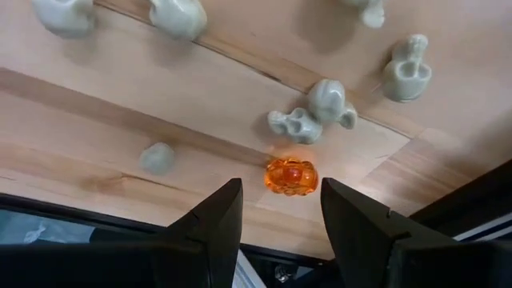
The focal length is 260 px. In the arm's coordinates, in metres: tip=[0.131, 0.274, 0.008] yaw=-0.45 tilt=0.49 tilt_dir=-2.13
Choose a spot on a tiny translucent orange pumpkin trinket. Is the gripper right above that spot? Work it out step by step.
Tiny translucent orange pumpkin trinket: at (291, 176)
Going straight down, the gripper lands at: (286, 185)
Error right in the image ≈ 0.001 m
Error up in the image ≈ 0.004 m
Image right, in the arm's axes = (cos(yaw), sin(yaw)) = (cos(-0.45), sin(-0.45)) = (0.900, -0.435)
Image up, in the arm's axes = (-sin(yaw), cos(yaw)) = (0.435, 0.900)
Move = error right * image right + error up * image up = 0.001 * (0.900, -0.435) + 0.004 * (0.435, 0.900) = (0.003, 0.003) m
Goal = tip + move = (0.131, 0.274) + (0.003, 0.003) = (0.134, 0.277) m
Distance to move = sqrt(0.003^2 + 0.003^2) = 0.004 m
Lined up (within 0.02 m)? 0.004 < 0.02, so yes
